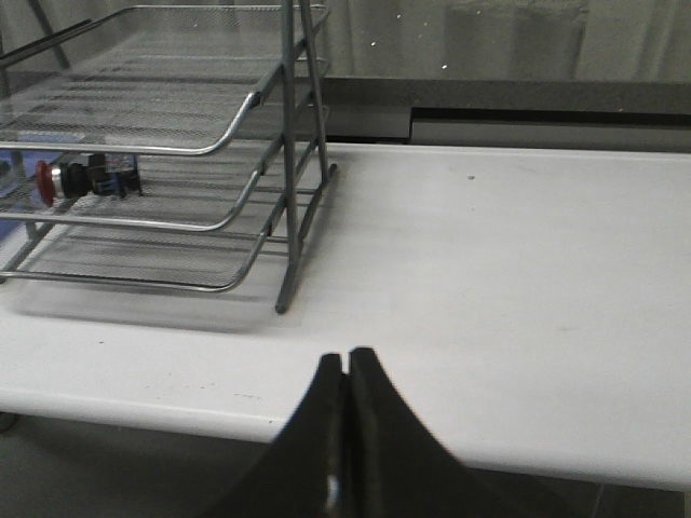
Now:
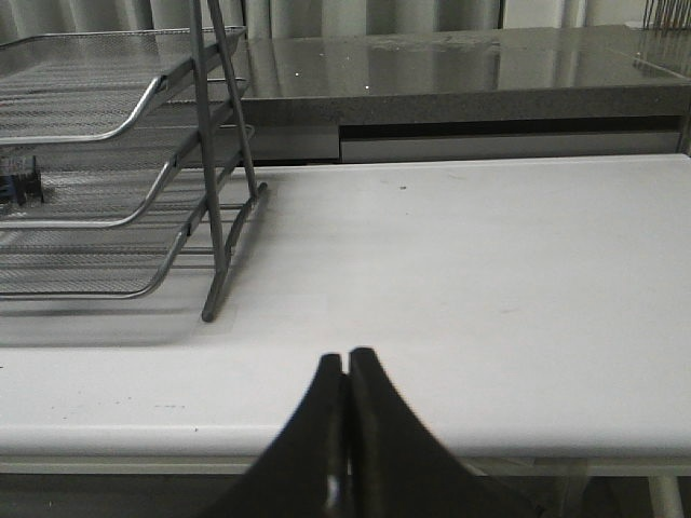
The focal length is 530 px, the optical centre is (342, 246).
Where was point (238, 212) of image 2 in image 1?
[311, 197]
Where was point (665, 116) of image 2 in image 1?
out of view
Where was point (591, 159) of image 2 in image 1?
[672, 156]
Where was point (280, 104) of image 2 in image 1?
[355, 82]
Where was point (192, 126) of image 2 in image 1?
[277, 125]
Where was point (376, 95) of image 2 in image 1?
[453, 78]
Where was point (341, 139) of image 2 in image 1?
[413, 120]
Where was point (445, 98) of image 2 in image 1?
[524, 85]
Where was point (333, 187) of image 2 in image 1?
[401, 171]
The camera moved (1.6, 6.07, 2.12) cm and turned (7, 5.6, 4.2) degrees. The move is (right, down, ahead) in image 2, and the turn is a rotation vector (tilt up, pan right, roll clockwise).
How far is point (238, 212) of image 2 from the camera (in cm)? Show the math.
Same point in image 1: (311, 197)
Lens distortion: small
Corrected for the turn = (311, 197) rotated by (-7, -5.6, -4.2) degrees = (258, 266)
Shift in y = 266 - 212 = 54 px
Pixels from centre = 266 - 246 = 20 px
Depth = (focal length * move down - pixels from centre * move ahead) / shift = (530 * 6.07 - 20 * 2.12) / 54 = (3217.1 - 42.4) / 54 = 3174.7 / 54 = 58.8 cm
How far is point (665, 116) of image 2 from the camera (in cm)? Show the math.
Same point in image 1: out of view, so can't triangulate
Depth: about 69.8 cm
